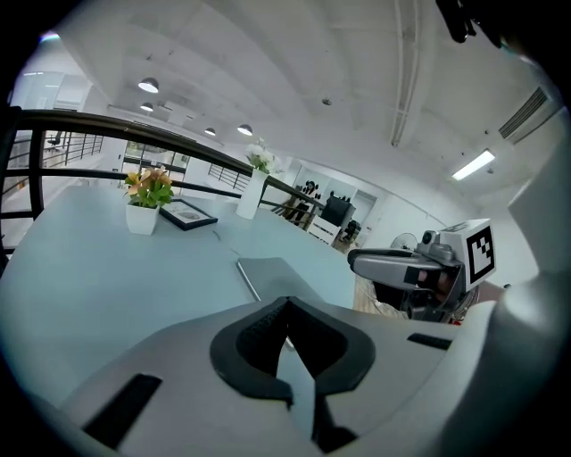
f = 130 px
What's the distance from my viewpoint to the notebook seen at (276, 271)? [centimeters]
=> About 32.8 cm
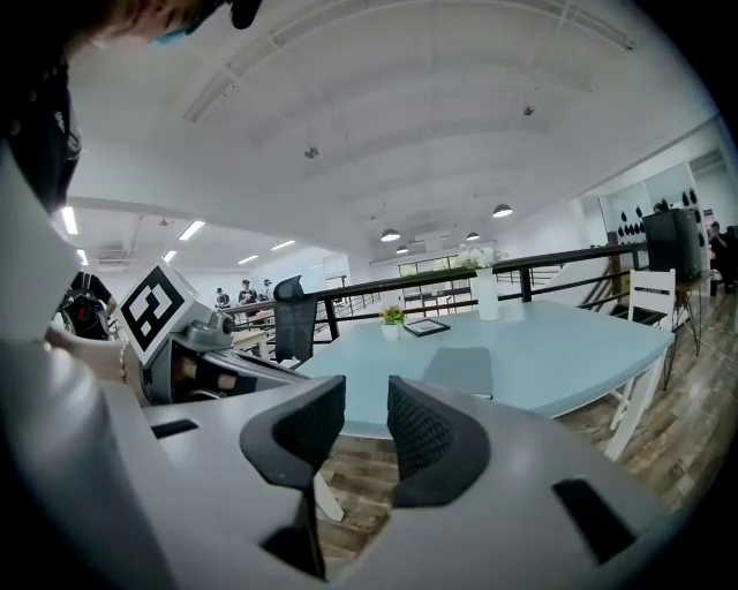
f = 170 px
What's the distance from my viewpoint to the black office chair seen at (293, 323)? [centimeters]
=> About 116.5 cm
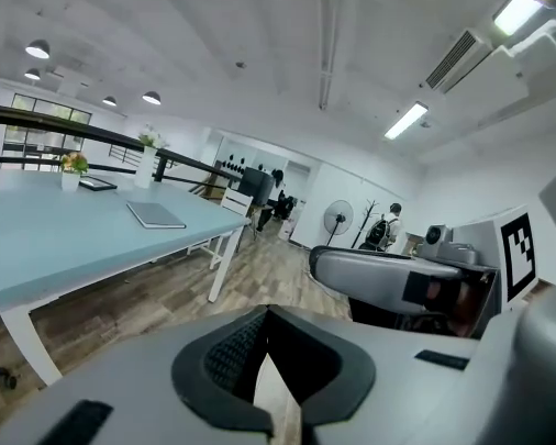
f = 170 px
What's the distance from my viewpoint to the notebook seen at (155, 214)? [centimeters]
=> About 50.1 cm
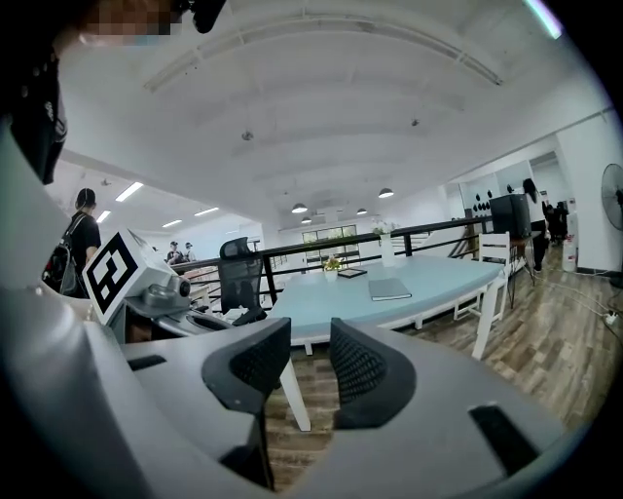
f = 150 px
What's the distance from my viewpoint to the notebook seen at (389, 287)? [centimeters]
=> About 58.1 cm
